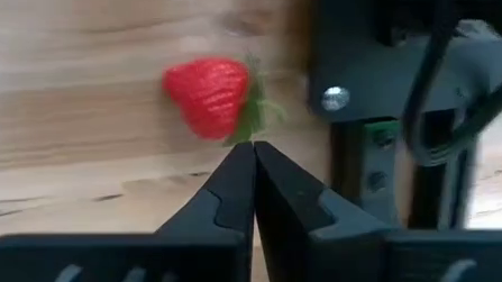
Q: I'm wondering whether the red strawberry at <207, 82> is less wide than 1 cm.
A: no
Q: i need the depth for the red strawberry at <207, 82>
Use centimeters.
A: The depth is 13.7 cm.
